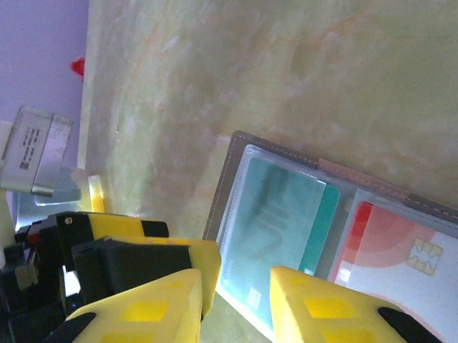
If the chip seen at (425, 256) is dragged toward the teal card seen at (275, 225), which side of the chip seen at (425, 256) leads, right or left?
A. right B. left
B
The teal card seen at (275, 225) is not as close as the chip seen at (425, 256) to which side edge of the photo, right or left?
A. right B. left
A
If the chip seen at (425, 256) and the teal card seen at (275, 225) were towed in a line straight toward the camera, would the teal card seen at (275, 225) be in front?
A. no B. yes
A
